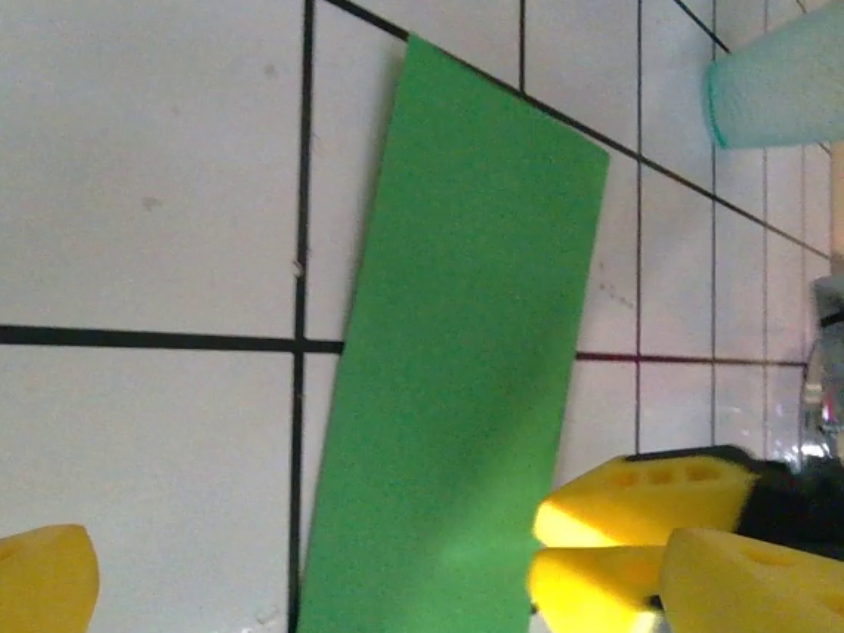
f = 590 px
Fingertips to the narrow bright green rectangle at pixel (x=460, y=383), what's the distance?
Approx. 11.3 cm

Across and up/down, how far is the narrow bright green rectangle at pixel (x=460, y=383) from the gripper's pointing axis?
3.0 cm right, 3.0 cm down

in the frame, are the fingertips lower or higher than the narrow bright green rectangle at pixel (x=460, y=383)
Lower

